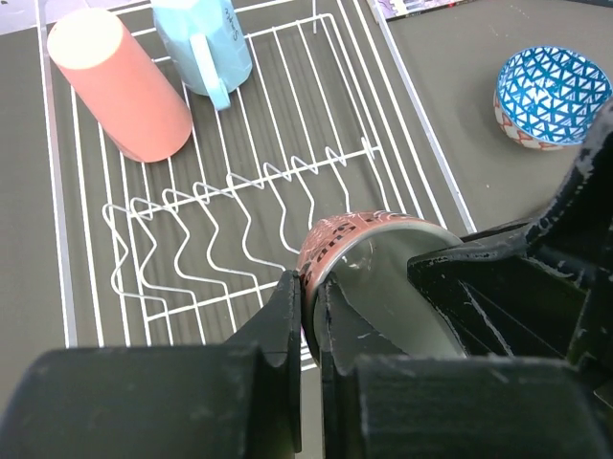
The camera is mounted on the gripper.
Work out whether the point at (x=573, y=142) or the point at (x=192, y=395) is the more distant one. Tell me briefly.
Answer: The point at (x=573, y=142) is the more distant one.
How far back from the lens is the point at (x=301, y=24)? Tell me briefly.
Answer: 46.9 cm from the camera.
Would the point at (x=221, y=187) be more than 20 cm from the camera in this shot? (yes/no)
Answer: yes
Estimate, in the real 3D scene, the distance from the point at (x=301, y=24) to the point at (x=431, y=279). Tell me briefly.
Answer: About 43.0 cm.
